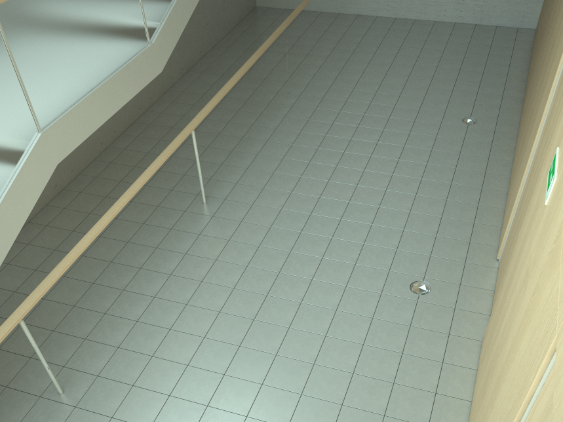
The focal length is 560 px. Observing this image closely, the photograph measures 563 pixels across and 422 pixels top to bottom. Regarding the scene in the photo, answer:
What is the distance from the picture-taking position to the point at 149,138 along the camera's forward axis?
24.5ft

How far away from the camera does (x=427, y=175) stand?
6509 millimetres

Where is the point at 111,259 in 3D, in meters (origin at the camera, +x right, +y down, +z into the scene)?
(-1.65, 0.47, 5.51)

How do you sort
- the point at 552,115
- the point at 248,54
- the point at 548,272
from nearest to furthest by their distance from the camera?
the point at 548,272 < the point at 552,115 < the point at 248,54

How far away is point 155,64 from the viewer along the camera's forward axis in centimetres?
524

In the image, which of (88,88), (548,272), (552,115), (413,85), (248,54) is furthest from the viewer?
(248,54)

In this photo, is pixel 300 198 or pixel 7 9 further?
pixel 300 198

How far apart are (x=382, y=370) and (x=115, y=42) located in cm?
321

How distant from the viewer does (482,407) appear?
319cm

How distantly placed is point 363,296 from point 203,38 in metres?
5.85

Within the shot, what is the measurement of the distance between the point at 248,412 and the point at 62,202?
11.8 ft

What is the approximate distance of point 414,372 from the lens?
13.7 ft

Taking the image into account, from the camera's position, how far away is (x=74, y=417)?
13.0 ft

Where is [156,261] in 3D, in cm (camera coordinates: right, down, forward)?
(-120, 48, 546)

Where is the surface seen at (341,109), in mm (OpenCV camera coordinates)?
(784, -1261, 7884)

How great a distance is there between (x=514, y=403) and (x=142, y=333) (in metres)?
3.29

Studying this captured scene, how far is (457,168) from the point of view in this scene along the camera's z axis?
660cm

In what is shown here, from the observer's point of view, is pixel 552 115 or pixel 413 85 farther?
pixel 413 85

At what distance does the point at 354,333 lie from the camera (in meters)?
4.56

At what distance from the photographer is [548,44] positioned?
5903mm

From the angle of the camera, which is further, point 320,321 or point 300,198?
point 300,198

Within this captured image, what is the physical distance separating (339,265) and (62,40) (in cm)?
279

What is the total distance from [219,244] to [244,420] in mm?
2151
